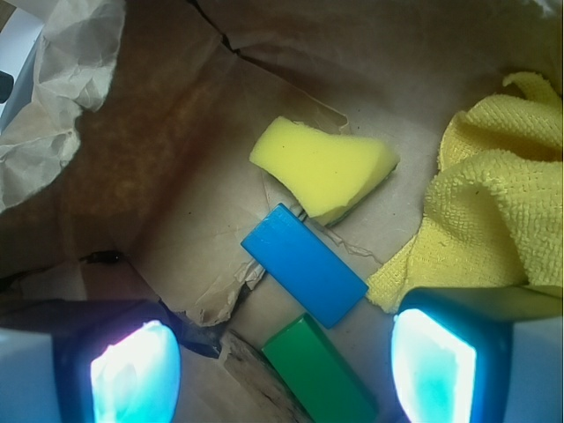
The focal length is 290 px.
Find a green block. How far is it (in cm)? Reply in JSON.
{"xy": [319, 371], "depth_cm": 14.4}
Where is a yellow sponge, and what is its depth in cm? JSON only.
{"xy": [322, 168], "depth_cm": 12.8}
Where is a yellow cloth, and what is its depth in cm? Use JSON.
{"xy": [502, 212], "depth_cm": 10.0}
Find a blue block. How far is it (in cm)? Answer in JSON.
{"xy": [304, 265], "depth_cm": 14.2}
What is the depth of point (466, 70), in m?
0.113
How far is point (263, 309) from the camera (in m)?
0.166
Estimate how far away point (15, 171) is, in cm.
8.0
